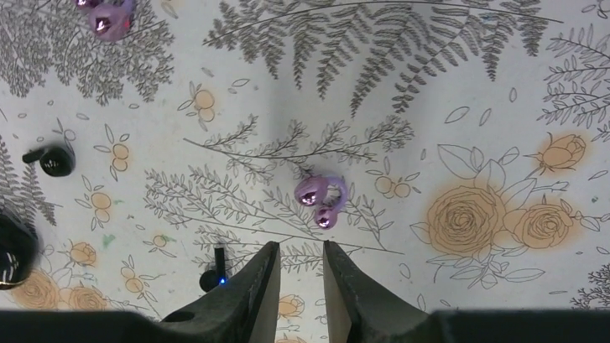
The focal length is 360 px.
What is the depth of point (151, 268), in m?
0.236
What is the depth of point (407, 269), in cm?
21.2
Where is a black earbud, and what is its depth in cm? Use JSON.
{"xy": [55, 158], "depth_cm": 20.5}
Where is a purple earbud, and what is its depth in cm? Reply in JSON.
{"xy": [313, 189], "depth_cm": 19.7}
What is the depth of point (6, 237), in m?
0.222
